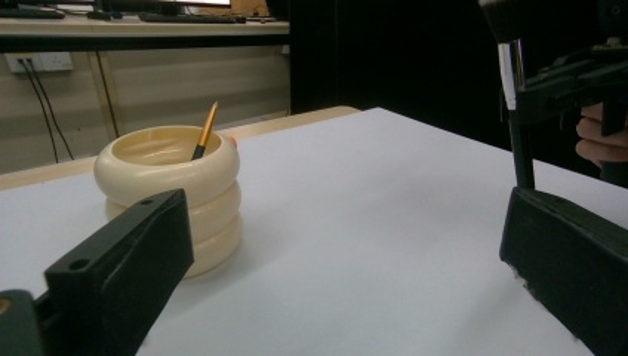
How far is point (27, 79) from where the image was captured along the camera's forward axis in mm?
1102

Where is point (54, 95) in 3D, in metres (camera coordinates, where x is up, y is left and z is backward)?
(0.301, 0.954, -1.172)

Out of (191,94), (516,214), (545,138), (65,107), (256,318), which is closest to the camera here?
(516,214)

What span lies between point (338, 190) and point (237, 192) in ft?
0.518

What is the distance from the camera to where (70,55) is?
1162 mm

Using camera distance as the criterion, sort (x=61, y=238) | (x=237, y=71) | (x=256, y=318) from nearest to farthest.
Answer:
(x=256, y=318) → (x=61, y=238) → (x=237, y=71)

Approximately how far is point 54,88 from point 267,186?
122.9cm

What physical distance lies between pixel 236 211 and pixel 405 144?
14.10 inches

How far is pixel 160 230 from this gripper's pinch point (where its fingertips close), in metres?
0.061

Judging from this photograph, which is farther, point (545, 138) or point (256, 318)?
point (545, 138)

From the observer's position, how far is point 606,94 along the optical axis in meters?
0.204

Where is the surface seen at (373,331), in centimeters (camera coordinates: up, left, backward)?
(-10.8, -4.3, -22.5)

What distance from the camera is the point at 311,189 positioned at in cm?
39.0

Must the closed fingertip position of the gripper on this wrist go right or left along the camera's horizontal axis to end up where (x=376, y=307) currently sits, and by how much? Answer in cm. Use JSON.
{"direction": "right", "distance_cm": 3.8}

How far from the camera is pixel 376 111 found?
689 mm

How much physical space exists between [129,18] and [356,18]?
1025 millimetres

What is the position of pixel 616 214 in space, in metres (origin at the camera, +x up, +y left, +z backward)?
(-0.045, -0.371, -0.388)

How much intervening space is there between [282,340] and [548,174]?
46.7 centimetres

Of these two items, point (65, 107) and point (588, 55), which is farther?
point (65, 107)

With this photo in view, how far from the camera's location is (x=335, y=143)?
0.524 meters

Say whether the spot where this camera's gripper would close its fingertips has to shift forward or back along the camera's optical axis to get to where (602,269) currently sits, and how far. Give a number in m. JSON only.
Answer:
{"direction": "back", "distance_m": 0.056}

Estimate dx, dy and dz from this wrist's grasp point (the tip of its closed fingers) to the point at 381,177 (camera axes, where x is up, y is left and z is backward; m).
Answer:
(0.007, -0.081, -0.318)

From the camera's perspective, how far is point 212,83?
1618 mm

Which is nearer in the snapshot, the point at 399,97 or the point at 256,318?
the point at 256,318

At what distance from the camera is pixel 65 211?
31.8 cm

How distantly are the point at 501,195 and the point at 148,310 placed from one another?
1.448ft

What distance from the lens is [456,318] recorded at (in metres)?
0.239
